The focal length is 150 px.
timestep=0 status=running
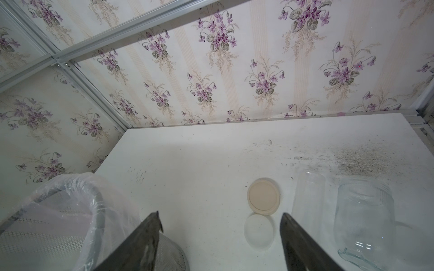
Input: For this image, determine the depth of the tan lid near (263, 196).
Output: Around 15.5 inches
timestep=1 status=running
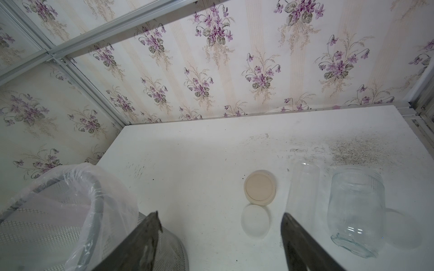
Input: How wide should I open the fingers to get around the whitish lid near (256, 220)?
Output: Around 2.7 inches
